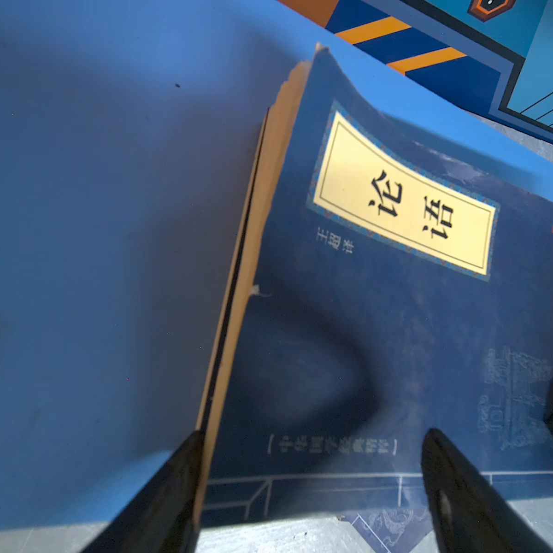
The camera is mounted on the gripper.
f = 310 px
- Which way and how far, on each of its three axes, should the hand travel to reach the navy book at 413,334 in cm?
- right by 4.0 centimeters / up by 1.0 centimeters / forward by 4.0 centimeters
